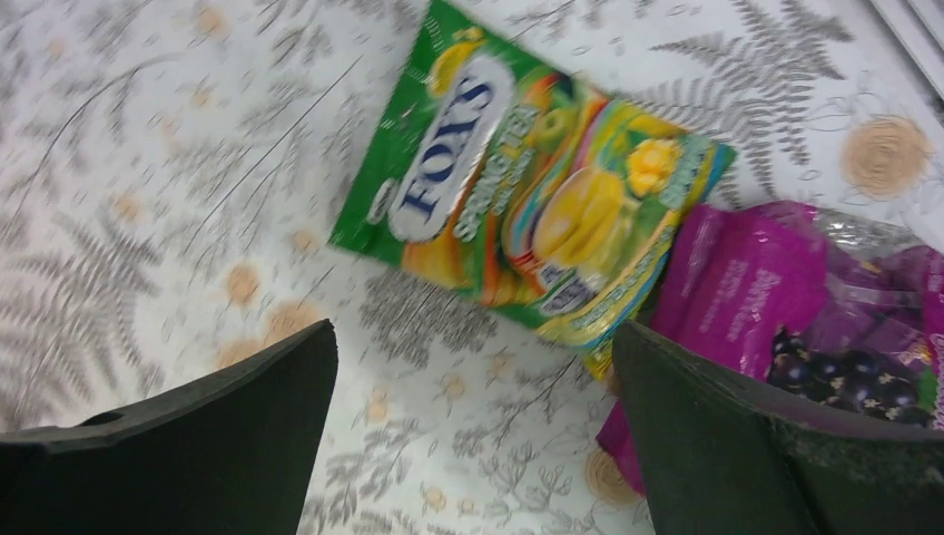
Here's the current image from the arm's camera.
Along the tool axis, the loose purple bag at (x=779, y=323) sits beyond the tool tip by 3.2 centimeters.
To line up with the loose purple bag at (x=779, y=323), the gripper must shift right.
